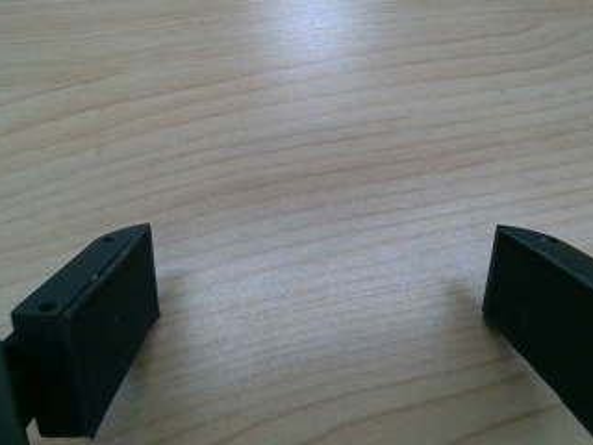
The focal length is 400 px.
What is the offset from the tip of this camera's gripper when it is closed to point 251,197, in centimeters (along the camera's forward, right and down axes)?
(0.2, -2.0, -1.4)

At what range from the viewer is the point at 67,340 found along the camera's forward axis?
57 mm

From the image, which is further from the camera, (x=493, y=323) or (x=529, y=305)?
(x=493, y=323)

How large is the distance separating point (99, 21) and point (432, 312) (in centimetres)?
15.6

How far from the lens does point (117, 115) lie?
12.8 cm

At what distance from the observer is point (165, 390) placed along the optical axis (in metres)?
0.091

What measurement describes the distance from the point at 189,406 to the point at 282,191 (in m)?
0.060

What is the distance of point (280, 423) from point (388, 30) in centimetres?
13.7

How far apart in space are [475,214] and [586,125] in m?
0.054

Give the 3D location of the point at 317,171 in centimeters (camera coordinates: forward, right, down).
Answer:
(12.0, 0.6, -1.5)

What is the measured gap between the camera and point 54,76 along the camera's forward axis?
0.444ft

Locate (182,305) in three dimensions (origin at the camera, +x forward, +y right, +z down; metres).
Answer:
(0.100, -0.029, 0.021)

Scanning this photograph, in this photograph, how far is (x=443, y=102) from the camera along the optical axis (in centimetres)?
13.4

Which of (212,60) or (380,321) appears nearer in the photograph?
(380,321)

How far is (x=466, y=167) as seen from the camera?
4.81 inches

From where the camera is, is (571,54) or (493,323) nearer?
(493,323)

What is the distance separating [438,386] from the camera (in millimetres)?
93

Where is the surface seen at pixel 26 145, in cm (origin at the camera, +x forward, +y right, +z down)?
(12.1, -8.4, -2.4)

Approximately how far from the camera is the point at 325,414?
90 mm

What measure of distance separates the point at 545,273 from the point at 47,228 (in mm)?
119

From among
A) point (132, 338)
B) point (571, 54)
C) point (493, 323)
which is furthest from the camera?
point (571, 54)

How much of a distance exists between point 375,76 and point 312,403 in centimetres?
10.6

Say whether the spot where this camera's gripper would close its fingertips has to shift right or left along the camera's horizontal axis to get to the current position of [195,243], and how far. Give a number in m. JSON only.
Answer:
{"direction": "left", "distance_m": 0.034}

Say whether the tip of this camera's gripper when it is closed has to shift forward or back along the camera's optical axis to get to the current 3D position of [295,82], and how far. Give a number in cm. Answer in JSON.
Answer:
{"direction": "forward", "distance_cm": 2.4}

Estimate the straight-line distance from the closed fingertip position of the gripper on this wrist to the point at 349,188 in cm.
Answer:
1.9

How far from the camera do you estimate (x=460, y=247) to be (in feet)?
0.360

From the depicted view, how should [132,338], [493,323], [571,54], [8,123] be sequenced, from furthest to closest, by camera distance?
[571,54]
[8,123]
[493,323]
[132,338]
